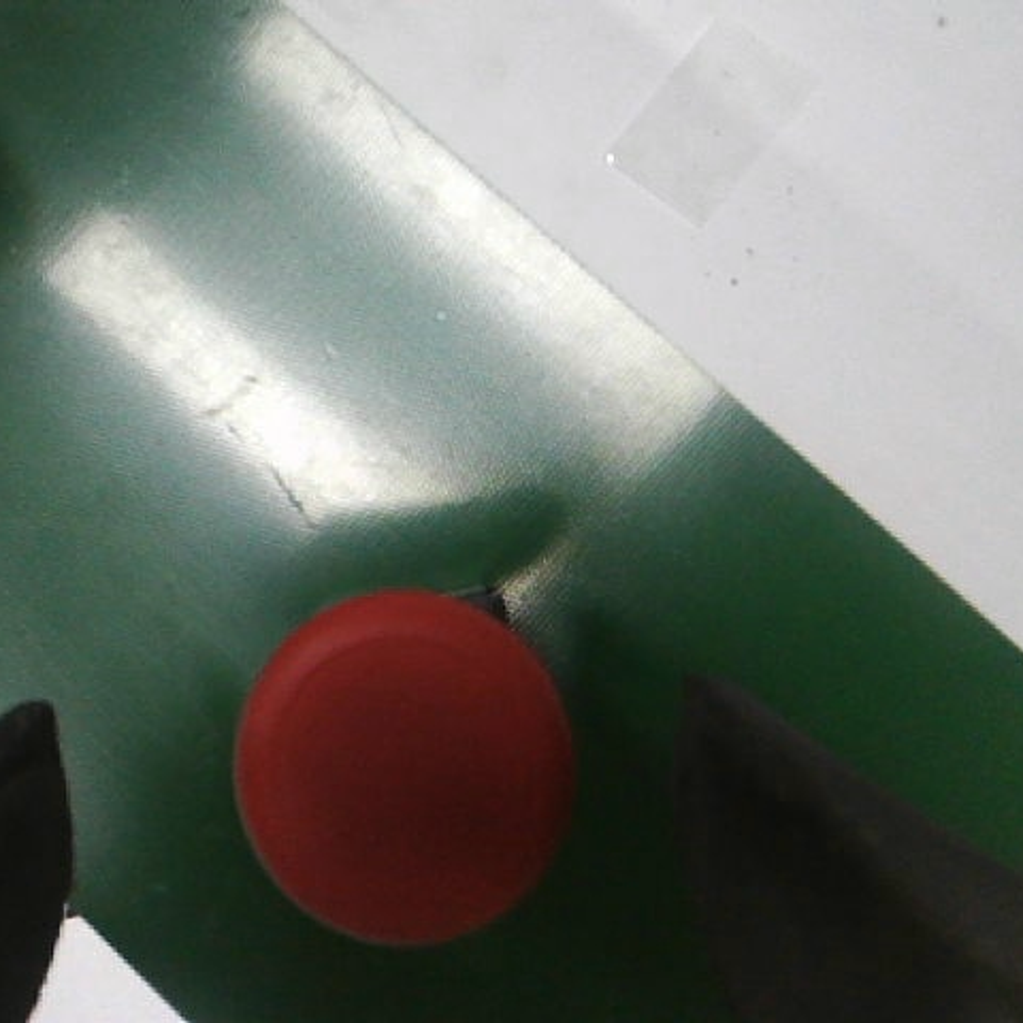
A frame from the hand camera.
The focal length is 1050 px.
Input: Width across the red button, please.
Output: 3.8 centimeters.
